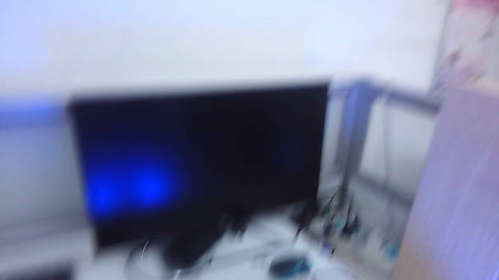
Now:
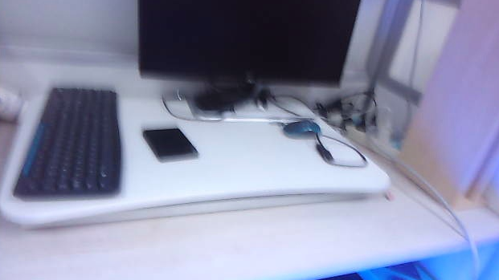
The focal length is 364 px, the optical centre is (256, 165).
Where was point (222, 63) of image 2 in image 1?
[190, 215]
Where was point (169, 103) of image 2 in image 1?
[135, 264]
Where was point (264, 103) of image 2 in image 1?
[240, 232]
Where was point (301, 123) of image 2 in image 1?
[291, 264]
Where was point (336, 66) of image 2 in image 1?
[310, 185]
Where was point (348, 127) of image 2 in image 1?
[330, 238]
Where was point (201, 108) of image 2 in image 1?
[173, 265]
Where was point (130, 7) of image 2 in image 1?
[76, 174]
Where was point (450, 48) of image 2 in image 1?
[429, 171]
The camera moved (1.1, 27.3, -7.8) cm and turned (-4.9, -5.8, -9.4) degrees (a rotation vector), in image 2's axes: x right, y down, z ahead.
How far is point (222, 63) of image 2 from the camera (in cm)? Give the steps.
In image 1: (190, 215)
Lens distortion: small
Without the rotation = (190, 215) rotated by (4.9, 5.8, 9.4) degrees = (223, 175)
Shift in y = 175 - 63 = 112 px
Pixels from centre = 175 - 165 = 10 px
Depth = (focal length * move down - pixels from centre * move ahead) / shift = (364 * 27.3 - 10 * (-7.8)) / 112 = (9937.2 - (-78)) / 112 = 10015.2 / 112 = 89.4 cm
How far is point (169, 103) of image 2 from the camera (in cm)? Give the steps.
In image 1: (135, 264)
Lens distortion: small
Without the rotation = (135, 264) rotated by (4.9, 5.8, 9.4) degrees = (165, 212)
Shift in y = 212 - 103 = 109 px
Pixels from centre = 212 - 165 = 47 px
Depth = (focal length * move down - pixels from centre * move ahead) / shift = (364 * 27.3 - 47 * (-7.8)) / 109 = (9937.2 - (-366.6)) / 109 = 10303.8 / 109 = 94.5 cm
